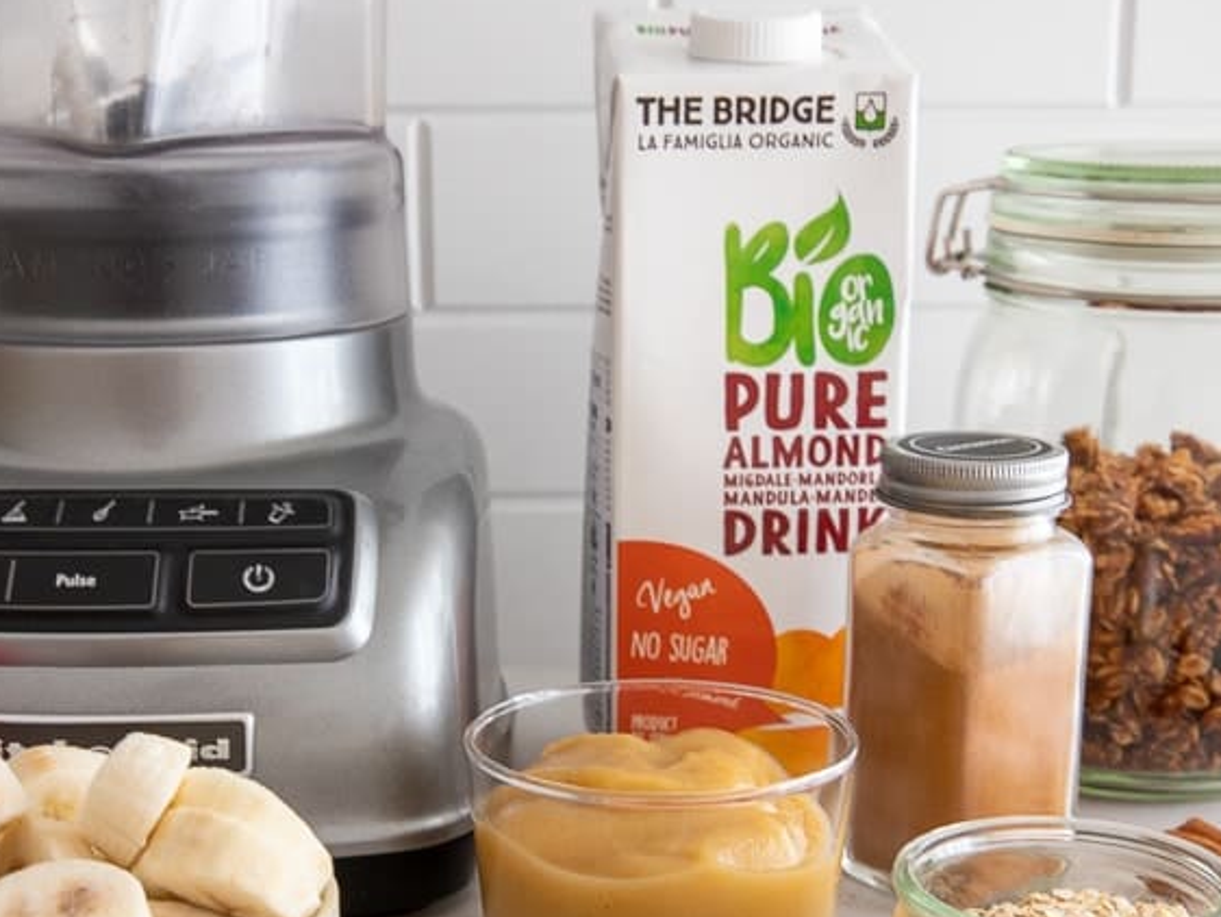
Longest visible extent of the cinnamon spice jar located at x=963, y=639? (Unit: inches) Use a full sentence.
In the real world, the longest dimension of the cinnamon spice jar located at x=963, y=639 is about 4 in.
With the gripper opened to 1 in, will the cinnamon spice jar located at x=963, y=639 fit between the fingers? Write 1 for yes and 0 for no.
0
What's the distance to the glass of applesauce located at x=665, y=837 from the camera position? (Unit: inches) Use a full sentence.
Relative to the camera, the glass of applesauce located at x=665, y=837 sits at a depth of 29 in.
